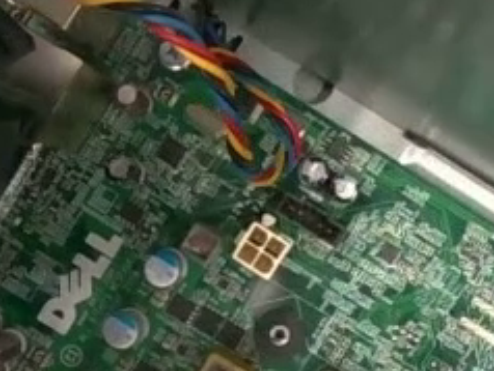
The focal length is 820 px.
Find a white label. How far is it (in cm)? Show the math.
Location: (75, 284)
Edges: (50, 327), (104, 238)
Size in pixels = sqrt((104 - 50)^2 + (327 - 238)^2) = 104 px
Real size: about 2.4 cm
Distance = focal length * real size / size in pixels = 820 * 2.4 / 104 = 18.9 cm
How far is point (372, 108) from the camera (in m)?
0.203
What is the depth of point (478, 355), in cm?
19.9
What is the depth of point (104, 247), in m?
0.193
